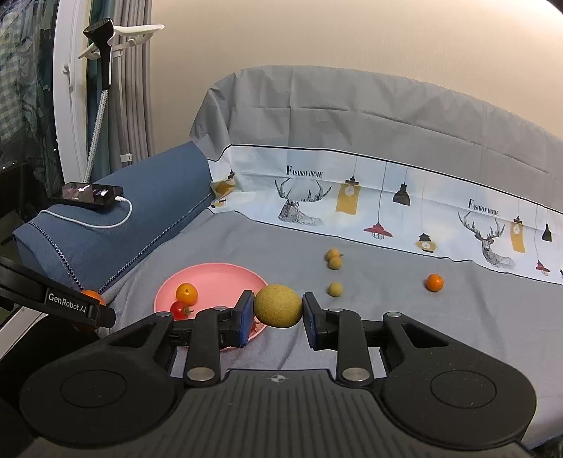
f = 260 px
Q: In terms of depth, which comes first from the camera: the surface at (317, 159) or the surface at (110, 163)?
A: surface at (317, 159)
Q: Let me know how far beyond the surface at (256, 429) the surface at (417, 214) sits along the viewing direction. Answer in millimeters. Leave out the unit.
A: 674
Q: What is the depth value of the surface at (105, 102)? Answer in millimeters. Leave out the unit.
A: 666
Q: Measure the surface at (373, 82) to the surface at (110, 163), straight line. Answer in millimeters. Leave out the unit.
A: 979
